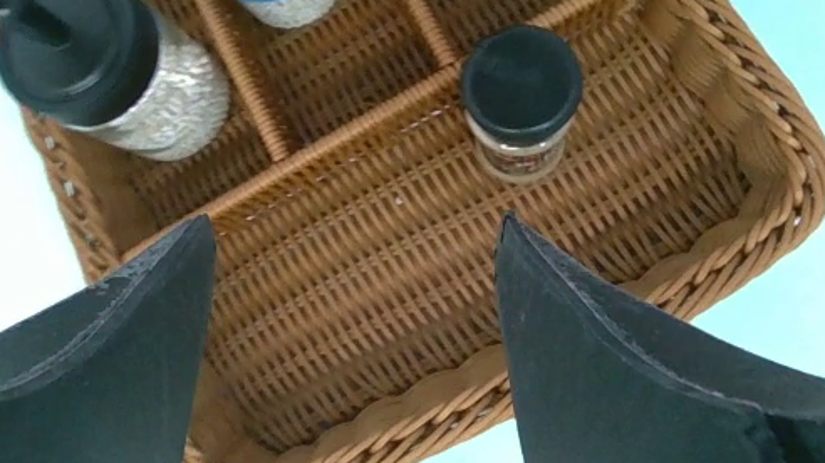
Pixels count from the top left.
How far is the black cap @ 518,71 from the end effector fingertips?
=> about 12.0 centimeters
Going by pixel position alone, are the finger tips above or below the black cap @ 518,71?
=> below
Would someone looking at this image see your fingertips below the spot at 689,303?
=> no
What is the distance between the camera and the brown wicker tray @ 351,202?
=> about 35.9 centimeters
